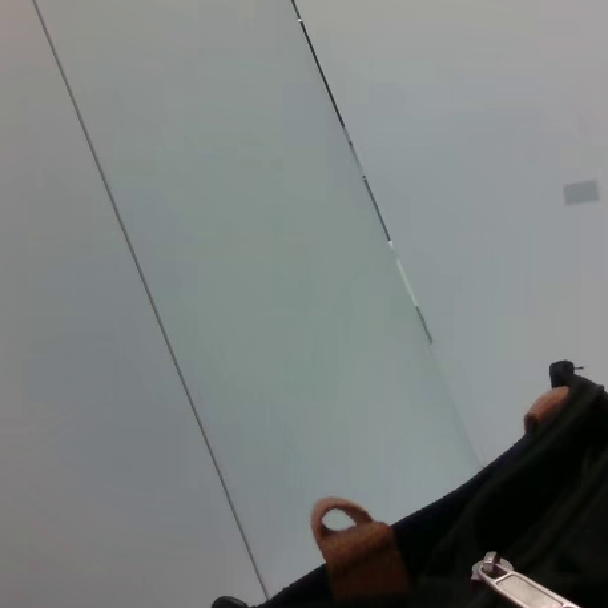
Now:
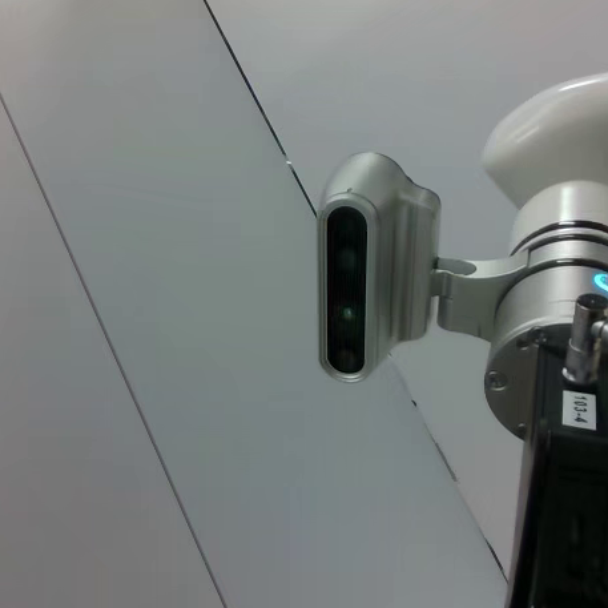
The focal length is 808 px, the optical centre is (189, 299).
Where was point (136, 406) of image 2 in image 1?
[129, 246]
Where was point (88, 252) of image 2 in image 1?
[85, 83]
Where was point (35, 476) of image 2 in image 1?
[27, 306]
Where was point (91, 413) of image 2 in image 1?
[83, 248]
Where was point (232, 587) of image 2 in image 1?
[214, 424]
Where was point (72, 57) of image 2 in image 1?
out of view
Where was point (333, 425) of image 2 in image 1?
[320, 281]
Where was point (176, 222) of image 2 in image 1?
[176, 61]
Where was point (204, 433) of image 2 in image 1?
[194, 278]
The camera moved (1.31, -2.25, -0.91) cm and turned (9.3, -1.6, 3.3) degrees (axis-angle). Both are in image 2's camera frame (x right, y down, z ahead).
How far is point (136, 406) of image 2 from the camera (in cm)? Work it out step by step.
In image 1: (129, 246)
Lens distortion: small
Without the rotation = (129, 246) rotated by (-9.3, 1.6, -3.3) degrees = (152, 380)
Shift in y = 380 - 406 = -26 px
Pixels from centre = 380 - 299 = 81 px
Depth = (focal length · move down - pixels from centre · move ahead) / shift = (808 · (-2.25) - 81 · (-0.91)) / (-26) = (-1818 - (-73.71)) / (-26) = -1744.29 / (-26) = 67.1 cm
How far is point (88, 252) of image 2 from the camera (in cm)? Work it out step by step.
In image 1: (85, 83)
Lens distortion: small
Without the rotation = (85, 83) rotated by (-9.3, 1.6, -3.3) degrees = (102, 225)
Shift in y = 225 - 252 = -27 px
Pixels from centre = 225 - 299 = -74 px
Depth = (focal length · move down - pixels from centre · move ahead) / shift = (808 · (-2.25) - (-74) · (-0.91)) / (-27) = (-1818 - 67.34) / (-27) = -1885.34 / (-27) = 69.8 cm
